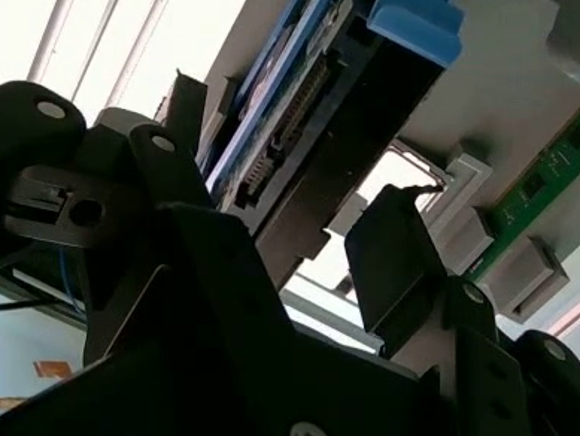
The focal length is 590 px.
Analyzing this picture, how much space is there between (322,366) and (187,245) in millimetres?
25

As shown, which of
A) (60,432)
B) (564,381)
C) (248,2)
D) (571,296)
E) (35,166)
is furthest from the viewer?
(571,296)

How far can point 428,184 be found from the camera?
0.28 metres

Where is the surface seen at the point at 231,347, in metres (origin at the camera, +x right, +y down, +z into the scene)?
(-0.007, 0.015, 0.070)

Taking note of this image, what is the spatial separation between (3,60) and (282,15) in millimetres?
139

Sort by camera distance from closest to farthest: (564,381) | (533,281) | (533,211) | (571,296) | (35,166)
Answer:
(35,166) < (564,381) < (533,211) < (533,281) < (571,296)

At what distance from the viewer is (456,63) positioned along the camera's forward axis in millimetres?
262

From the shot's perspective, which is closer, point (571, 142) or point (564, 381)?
point (564, 381)

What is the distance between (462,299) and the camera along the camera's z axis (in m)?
0.12

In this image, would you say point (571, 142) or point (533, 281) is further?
point (533, 281)

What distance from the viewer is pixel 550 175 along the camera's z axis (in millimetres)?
272

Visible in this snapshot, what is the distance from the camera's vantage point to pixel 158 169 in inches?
3.98

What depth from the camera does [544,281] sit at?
301 millimetres

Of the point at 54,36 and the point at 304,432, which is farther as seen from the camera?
the point at 54,36

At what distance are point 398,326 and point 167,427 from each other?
0.242 feet

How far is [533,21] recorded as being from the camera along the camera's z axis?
25.2cm

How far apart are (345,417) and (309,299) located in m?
0.28

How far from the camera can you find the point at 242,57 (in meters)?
0.26

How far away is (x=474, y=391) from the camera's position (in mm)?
88

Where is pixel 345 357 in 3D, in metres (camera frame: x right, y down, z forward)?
(0.008, 0.020, 0.088)

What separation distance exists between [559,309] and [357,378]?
295mm

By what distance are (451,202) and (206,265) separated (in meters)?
0.23

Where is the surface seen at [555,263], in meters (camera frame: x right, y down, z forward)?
(0.131, 0.022, 0.303)
